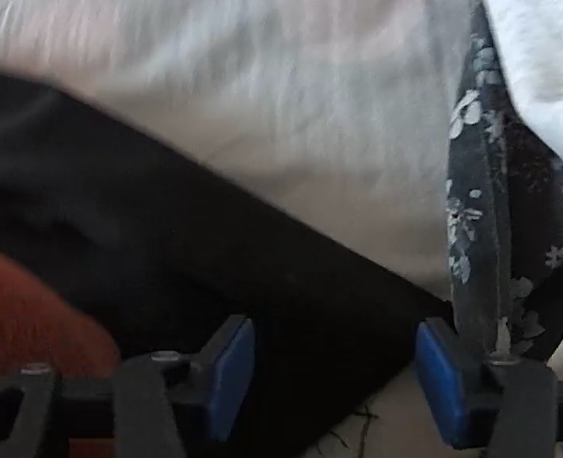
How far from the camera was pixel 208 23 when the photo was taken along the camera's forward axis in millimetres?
272

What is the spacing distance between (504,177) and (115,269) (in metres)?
0.160

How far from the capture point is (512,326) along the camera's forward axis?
188 mm

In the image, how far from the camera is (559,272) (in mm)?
189

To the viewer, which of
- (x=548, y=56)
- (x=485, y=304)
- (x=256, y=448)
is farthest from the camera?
(x=256, y=448)

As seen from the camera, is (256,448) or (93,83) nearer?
(256,448)

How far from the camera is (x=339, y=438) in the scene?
0.723 feet

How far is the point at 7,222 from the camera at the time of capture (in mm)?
258

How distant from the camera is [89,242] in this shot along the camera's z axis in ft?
0.812

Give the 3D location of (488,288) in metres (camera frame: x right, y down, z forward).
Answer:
(0.068, 0.020, 0.185)

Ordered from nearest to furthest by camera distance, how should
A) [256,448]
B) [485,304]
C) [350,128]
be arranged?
[485,304] → [256,448] → [350,128]

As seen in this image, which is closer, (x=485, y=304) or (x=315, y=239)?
(x=485, y=304)

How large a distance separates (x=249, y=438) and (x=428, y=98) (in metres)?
0.162

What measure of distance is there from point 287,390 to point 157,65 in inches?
6.31

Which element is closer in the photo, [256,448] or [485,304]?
[485,304]

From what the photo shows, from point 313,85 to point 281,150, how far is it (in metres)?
0.033

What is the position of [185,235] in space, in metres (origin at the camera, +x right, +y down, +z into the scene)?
(-0.039, 0.003, 0.239)

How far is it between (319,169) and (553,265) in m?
0.106

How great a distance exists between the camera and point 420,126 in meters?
0.246

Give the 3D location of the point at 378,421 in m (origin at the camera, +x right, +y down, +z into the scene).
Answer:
(0.037, 0.075, 0.219)

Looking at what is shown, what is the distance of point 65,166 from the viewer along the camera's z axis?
0.255 metres

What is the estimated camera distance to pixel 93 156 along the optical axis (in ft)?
0.839

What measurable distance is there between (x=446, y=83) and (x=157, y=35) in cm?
14.1
